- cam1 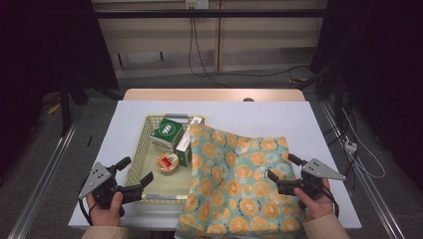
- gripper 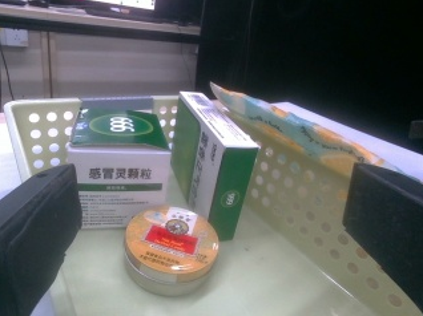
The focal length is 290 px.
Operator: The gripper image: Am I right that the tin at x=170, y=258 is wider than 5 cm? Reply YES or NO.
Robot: YES
